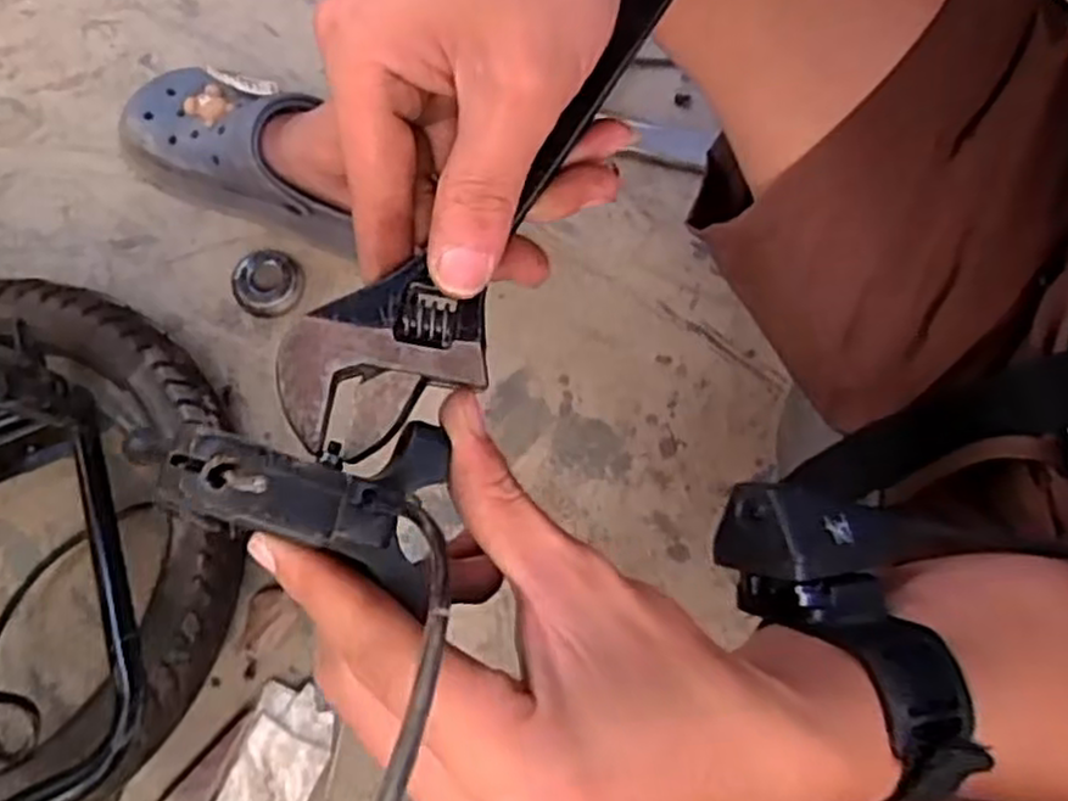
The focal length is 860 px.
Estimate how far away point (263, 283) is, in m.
0.666
